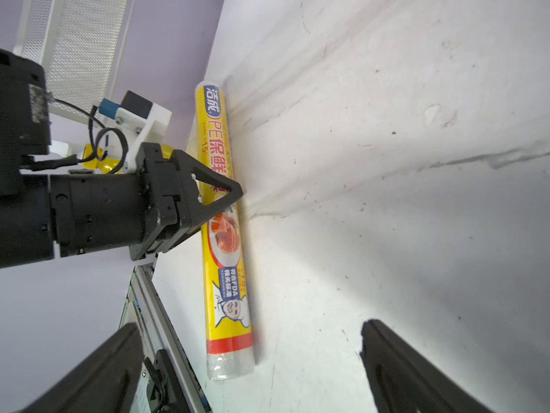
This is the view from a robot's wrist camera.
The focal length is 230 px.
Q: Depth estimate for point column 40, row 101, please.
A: The distance from the camera to point column 40, row 101 is 12.4cm.
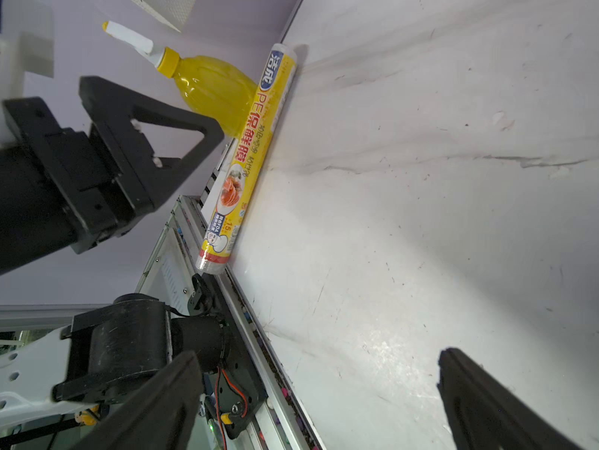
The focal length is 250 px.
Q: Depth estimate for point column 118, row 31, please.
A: The distance from the camera to point column 118, row 31 is 30.2cm.
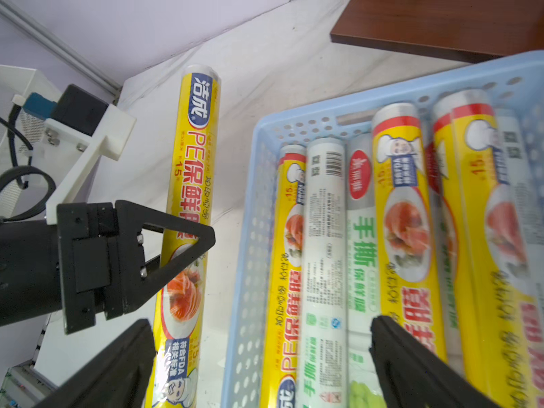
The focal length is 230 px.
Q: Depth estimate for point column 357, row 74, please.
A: The distance from the camera to point column 357, row 74 is 33.7cm.
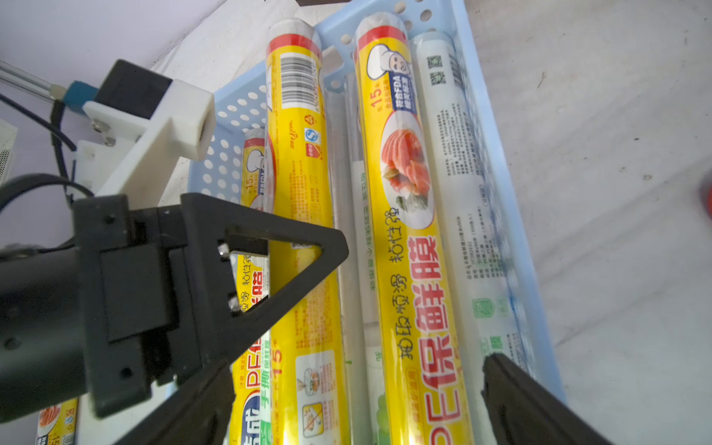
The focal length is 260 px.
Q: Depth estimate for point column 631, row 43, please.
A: The distance from the camera to point column 631, row 43 is 17.4cm.
